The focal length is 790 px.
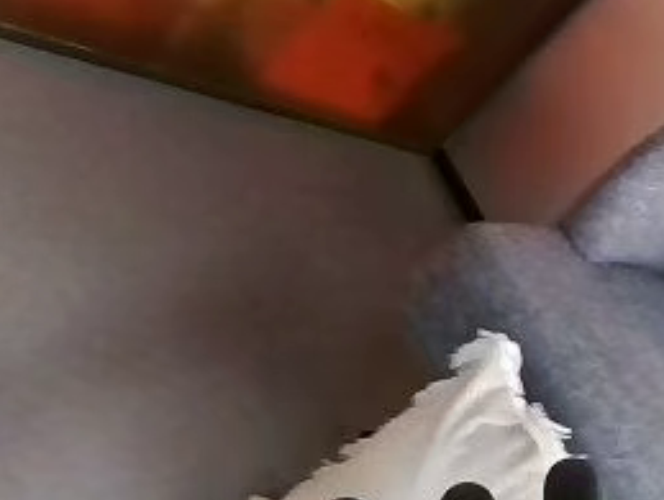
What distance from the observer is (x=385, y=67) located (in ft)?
4.93

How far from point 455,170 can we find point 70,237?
3.084 feet

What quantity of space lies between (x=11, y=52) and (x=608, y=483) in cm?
91.5

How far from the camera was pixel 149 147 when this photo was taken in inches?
46.76

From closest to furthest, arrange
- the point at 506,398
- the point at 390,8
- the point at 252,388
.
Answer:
the point at 506,398
the point at 252,388
the point at 390,8

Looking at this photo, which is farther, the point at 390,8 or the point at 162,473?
the point at 390,8

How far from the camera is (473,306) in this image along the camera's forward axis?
0.78 meters

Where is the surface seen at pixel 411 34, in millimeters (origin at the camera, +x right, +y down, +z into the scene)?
(149, -386, 1463)

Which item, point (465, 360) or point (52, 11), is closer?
point (465, 360)

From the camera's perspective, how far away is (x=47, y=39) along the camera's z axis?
1225mm

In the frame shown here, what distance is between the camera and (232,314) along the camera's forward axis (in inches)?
42.49

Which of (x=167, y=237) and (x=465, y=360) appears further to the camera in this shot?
(x=167, y=237)

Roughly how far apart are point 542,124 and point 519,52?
0.15 metres

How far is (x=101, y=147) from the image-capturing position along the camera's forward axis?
3.727ft

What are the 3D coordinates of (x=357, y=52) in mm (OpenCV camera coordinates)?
(54, -344, 1448)

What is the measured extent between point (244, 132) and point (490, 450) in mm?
815

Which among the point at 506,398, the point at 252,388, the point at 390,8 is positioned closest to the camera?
the point at 506,398

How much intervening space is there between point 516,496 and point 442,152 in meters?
1.22

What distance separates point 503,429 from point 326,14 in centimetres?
89.0

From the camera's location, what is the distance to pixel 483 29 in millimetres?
1514

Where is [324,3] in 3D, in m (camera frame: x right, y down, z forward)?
(-0.002, -0.392, 1.343)

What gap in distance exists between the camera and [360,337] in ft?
3.92

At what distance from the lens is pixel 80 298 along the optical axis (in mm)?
970
